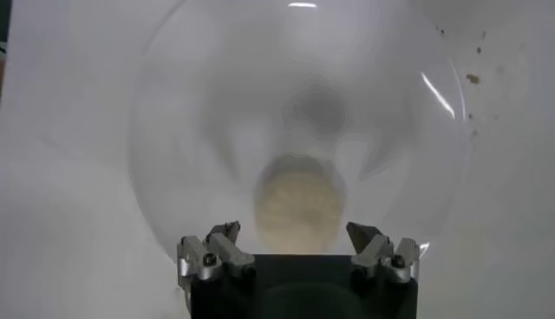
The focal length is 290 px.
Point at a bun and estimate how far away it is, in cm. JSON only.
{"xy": [298, 208], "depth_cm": 28.1}
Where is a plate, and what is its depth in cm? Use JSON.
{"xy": [190, 130], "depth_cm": 27.0}
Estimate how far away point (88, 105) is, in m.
0.265
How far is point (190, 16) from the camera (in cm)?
24.7
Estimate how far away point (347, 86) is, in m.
0.280
